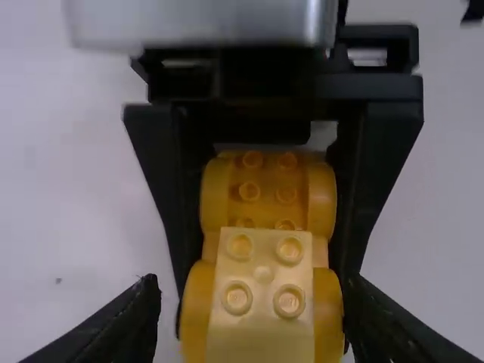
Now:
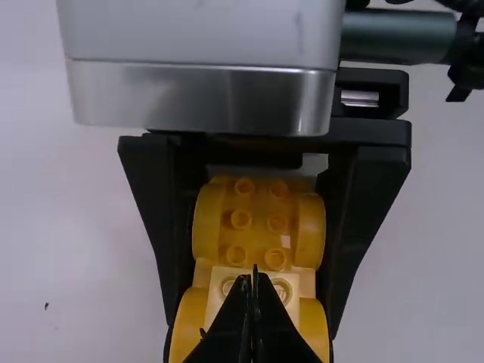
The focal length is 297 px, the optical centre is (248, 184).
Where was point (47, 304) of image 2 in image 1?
[58, 279]
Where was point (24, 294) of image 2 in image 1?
[36, 269]
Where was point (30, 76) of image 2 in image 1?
[39, 63]
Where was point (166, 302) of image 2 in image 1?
[176, 273]
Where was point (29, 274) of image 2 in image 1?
[40, 250]
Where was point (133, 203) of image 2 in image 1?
[141, 179]
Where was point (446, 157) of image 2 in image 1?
[461, 126]
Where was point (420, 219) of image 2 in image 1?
[435, 188]
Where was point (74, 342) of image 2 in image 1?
[85, 314]
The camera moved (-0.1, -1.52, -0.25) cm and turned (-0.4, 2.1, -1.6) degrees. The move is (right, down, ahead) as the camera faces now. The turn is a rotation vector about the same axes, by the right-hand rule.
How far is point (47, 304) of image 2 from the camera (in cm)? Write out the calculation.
Same point in image 1: (58, 279)
Lens distortion: small
Corrected for the turn = (58, 279) rotated by (0.4, -2.1, 1.6) degrees = (40, 273)
Parallax in y = 273 - 304 = -31 px
Pixels from centre = 273 - 184 = 89 px
Depth = (focal length · move down - pixels from centre · move ahead) / parallax = (297 · (-1.52) - 89 · (-0.25)) / (-31) = (-451.44 - (-22.25)) / (-31) = -429.19 / (-31) = 13.8 cm
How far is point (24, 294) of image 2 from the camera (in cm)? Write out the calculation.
Same point in image 1: (36, 269)
Lens distortion: small
Corrected for the turn = (36, 269) rotated by (0.4, -2.1, 1.6) degrees = (17, 263)
Parallax in y = 263 - 294 = -31 px
Pixels from centre = 263 - 184 = 79 px
Depth = (focal length · move down - pixels from centre · move ahead) / parallax = (297 · (-1.52) - 79 · (-0.25)) / (-31) = (-451.44 - (-19.75)) / (-31) = -431.69 / (-31) = 13.9 cm
